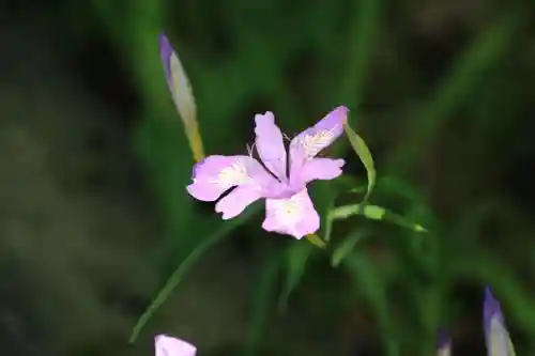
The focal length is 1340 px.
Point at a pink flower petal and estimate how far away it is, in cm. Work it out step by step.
Location: (227, 176)
Edge pixels: (187, 186), (266, 171)
Size in the image = sqrt((266 - 187)^2 + (186 - 171)^2) = 80 px
True size ≈ 2.8 cm
Depth = focal length * true size / size in the image = 1340 * 2.8 / 80 = 46.9 cm
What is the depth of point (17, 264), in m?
0.69
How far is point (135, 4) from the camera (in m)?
0.66
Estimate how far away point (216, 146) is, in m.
0.69
